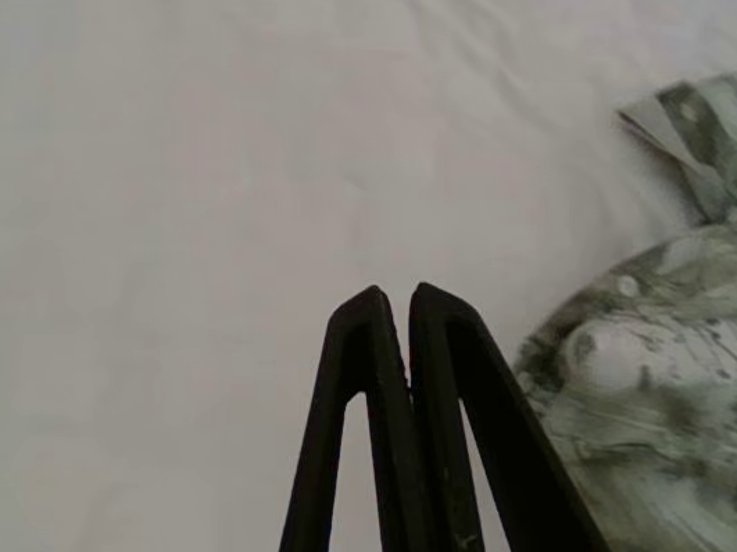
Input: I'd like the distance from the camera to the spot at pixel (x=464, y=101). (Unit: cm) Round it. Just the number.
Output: 65
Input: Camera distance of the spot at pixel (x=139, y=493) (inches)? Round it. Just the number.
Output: 16
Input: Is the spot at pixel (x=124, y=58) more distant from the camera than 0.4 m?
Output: yes
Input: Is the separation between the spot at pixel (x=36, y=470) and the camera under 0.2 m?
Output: no
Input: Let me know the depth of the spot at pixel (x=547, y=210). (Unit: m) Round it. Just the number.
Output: 0.61
